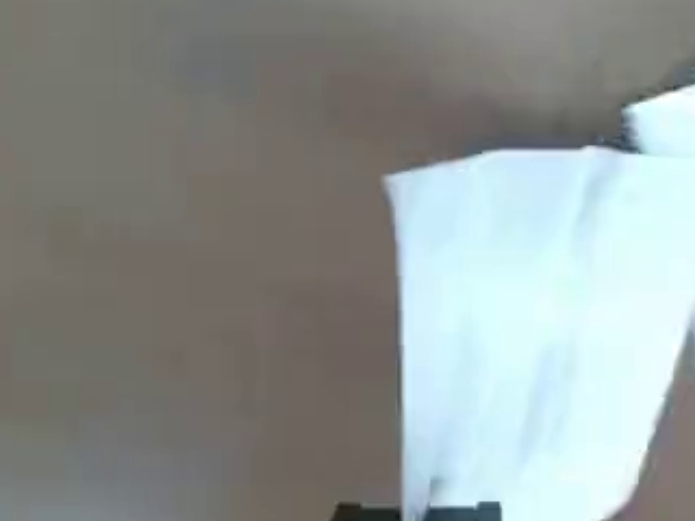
the surface at <346, 61> depth from viewpoint - 37.2 centimeters
depth reading for the surface at <129, 313> - 42.5 centimeters
range to the surface at <255, 9> - 37.1 centimeters
measured distance the surface at <396, 415> to the surface at <346, 61> - 17.5 centimeters
measured distance the surface at <342, 413> to the surface at <92, 261> - 14.0 centimeters
